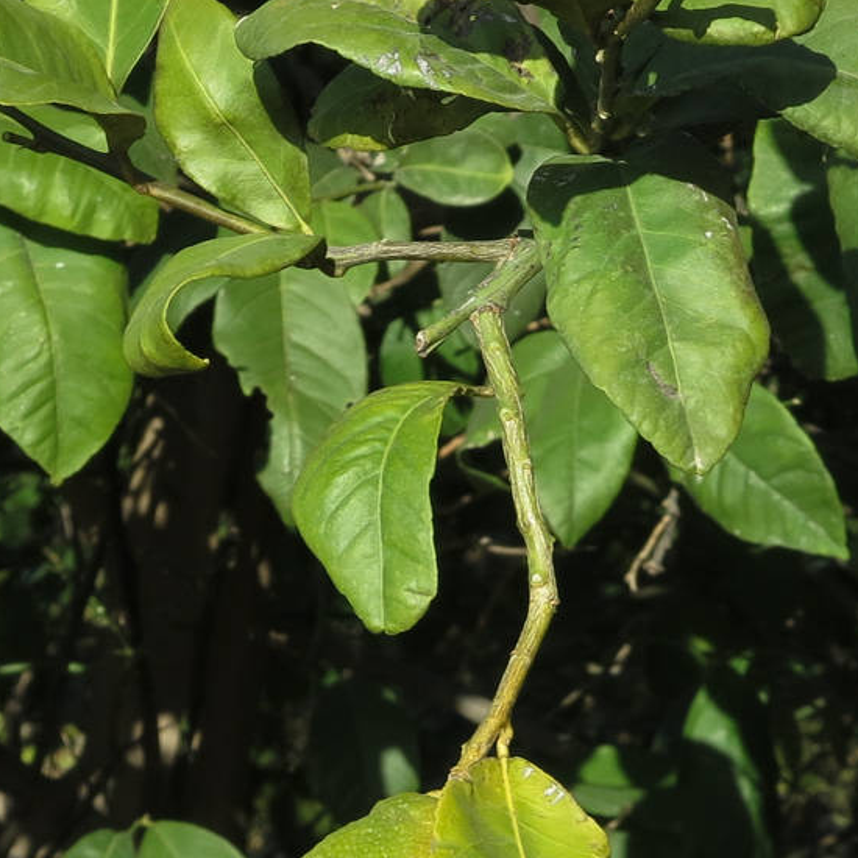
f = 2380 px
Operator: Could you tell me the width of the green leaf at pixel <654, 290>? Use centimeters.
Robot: Looks like 4.2 cm.
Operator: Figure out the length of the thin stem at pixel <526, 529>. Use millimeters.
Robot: Maybe 88 mm.
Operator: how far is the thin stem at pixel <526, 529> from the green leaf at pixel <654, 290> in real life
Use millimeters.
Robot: Close to 72 mm.
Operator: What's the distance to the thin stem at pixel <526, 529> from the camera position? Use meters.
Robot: Its depth is about 0.474 m.
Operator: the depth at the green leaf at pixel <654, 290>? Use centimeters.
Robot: Its depth is about 51.2 cm.
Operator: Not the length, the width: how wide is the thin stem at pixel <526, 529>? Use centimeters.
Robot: Just about 0.6 cm.
